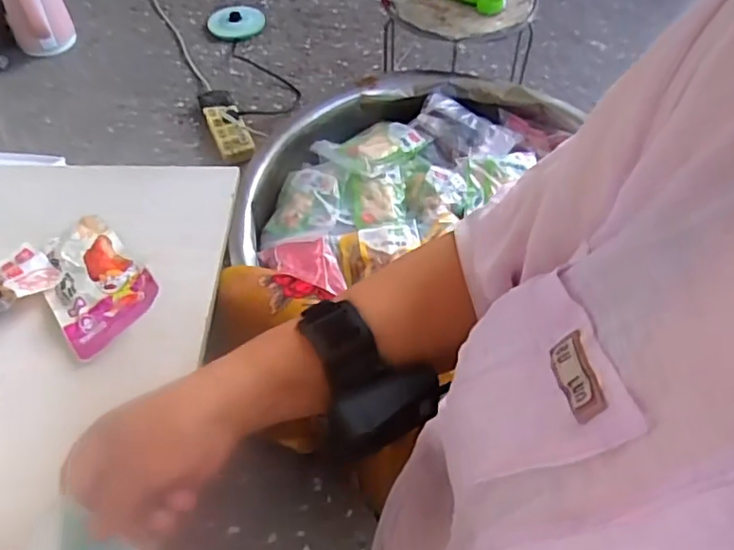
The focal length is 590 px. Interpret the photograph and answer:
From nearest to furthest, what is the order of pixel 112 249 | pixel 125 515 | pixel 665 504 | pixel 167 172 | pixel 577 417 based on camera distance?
1. pixel 665 504
2. pixel 577 417
3. pixel 125 515
4. pixel 112 249
5. pixel 167 172

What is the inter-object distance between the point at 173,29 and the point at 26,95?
43.9 cm

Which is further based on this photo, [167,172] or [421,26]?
[421,26]

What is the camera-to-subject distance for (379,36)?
1.571 m

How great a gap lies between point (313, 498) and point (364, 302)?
565 millimetres

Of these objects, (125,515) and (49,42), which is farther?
(49,42)

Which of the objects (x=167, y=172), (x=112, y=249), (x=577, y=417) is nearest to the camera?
(x=577, y=417)

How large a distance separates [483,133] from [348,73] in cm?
54.4

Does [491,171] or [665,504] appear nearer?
[665,504]

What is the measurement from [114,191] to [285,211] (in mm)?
425

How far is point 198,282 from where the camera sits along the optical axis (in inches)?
19.49

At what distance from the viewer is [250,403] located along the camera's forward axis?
32.8cm

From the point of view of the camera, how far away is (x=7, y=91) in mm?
1399

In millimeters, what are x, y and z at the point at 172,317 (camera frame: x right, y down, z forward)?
(-156, 34, 460)

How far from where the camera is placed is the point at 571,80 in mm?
1428

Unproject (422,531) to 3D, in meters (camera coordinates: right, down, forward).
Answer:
(0.033, 0.157, 0.352)

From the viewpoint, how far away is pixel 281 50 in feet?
4.955

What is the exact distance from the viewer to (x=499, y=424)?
24.2 centimetres

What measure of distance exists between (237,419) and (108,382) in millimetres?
163

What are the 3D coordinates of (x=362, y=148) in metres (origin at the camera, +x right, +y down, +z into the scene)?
(-0.010, -0.216, 1.018)

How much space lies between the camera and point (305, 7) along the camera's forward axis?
1.655 meters

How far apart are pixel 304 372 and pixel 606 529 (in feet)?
0.631

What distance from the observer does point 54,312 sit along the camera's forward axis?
46.3cm
